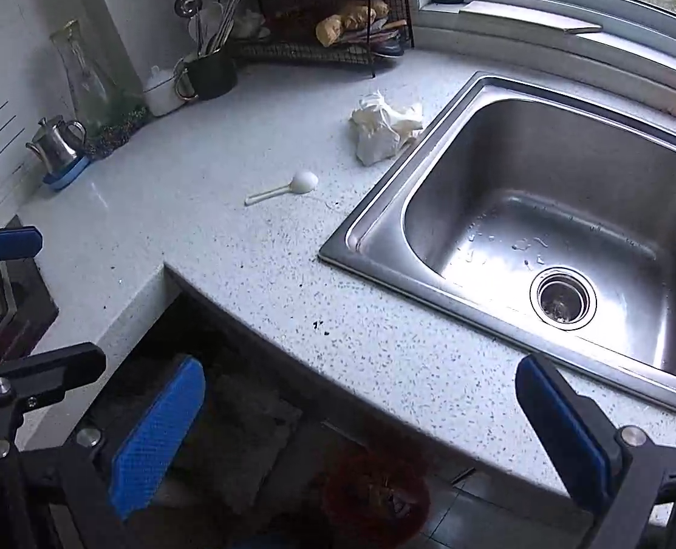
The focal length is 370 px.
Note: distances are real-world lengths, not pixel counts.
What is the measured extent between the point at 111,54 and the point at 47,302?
48.2cm

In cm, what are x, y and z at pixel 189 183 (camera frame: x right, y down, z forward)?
(-18.4, -10.8, 42.1)

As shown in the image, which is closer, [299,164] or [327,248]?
[327,248]

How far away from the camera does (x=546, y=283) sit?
45.5 centimetres

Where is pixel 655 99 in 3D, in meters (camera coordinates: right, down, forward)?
(0.458, -0.245, 0.344)

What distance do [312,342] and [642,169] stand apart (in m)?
0.479

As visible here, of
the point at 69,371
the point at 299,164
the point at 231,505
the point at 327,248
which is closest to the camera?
the point at 69,371

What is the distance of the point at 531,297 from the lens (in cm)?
44.7

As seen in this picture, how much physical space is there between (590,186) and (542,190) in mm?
80

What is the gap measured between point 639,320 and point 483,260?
9.79 inches

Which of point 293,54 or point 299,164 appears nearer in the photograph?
point 299,164

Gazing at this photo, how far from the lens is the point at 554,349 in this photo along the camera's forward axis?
8.57 inches

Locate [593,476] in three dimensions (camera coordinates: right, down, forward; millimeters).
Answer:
(56, 48, 60)

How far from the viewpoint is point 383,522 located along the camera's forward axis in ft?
2.216

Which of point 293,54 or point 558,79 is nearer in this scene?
point 558,79

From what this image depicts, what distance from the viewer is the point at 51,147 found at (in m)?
0.487

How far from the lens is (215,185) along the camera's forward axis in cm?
40.7

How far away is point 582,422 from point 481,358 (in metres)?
0.166

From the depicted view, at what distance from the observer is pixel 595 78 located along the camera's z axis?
39.2cm

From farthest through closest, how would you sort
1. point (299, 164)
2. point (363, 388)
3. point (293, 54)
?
point (293, 54)
point (299, 164)
point (363, 388)

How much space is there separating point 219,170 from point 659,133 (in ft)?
1.908

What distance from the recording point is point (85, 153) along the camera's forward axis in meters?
0.527

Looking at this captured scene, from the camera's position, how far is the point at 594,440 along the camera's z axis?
0.065 m
